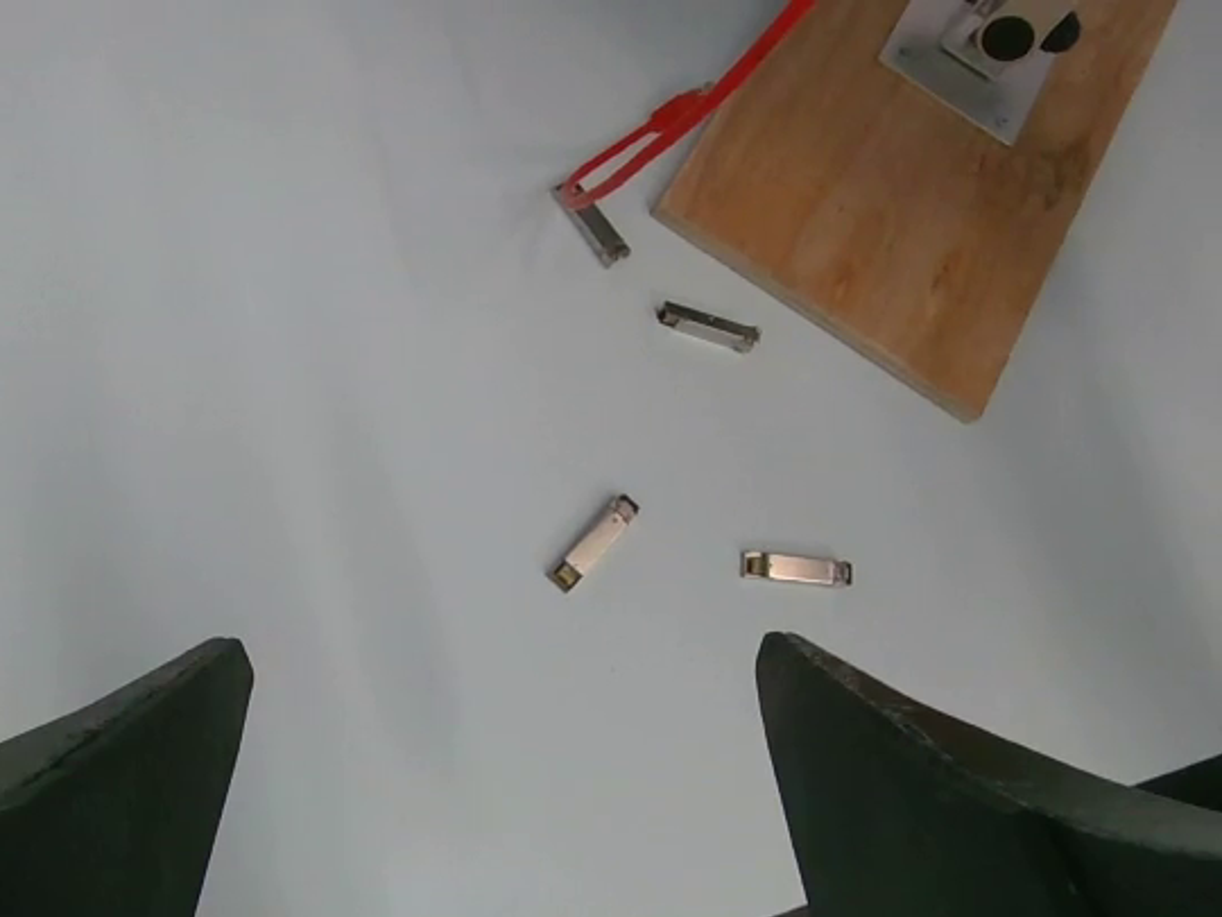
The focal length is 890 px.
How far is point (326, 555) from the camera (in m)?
0.437
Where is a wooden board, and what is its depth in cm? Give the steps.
Pixel: (836, 186)
Edges: (765, 66), (1073, 212)
Span in pixels = √((1073 − 765)² + (212 − 66)²) = 341 px
Actual span ≈ 21.4 cm
Distance from the camera = focal length × actual span ÷ span in pixels = 890 × 21.4 ÷ 341 = 55.9 cm
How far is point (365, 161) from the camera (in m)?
0.478
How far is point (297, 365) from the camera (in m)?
0.452
